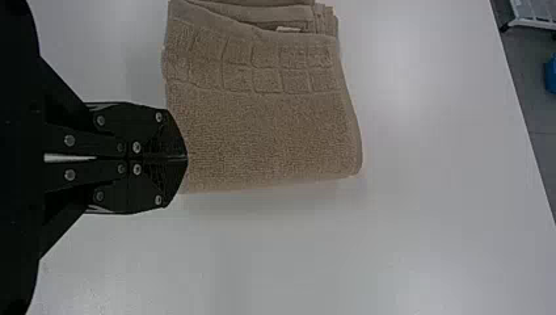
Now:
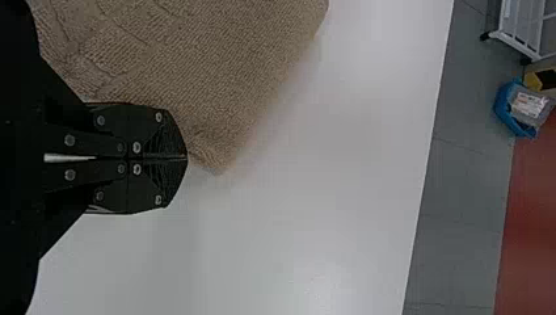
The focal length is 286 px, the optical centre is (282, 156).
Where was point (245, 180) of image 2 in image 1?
[389, 142]
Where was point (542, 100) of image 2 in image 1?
out of view
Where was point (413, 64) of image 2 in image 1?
[473, 38]
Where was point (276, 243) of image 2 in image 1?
[427, 185]
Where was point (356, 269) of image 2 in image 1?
[498, 199]
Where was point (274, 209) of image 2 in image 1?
[416, 160]
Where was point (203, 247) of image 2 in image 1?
[378, 195]
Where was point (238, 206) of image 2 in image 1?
[390, 162]
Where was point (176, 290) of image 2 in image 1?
[370, 230]
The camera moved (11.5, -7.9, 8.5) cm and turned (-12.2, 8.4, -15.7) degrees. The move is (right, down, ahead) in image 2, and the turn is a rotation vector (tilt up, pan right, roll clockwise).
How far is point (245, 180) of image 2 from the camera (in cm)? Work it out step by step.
In image 1: (389, 142)
Lens distortion: small
With the camera's turn undone = (389, 142) rotated by (12.2, -8.4, 15.7) degrees = (354, 106)
Shift in x = 354 − 245 = 109 px
Pixels from centre = 354 − 282 = 72 px
Depth = (focal length × move right − pixels from centre × move ahead) / shift = (286 × 11.5 − 72 × 8.5) / 109 = (3289 − 612) / 109 = 2677 / 109 = 24.6 cm
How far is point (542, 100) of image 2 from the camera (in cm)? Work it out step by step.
In image 1: out of view, so can't triangulate
Depth ≈ 156.0 cm
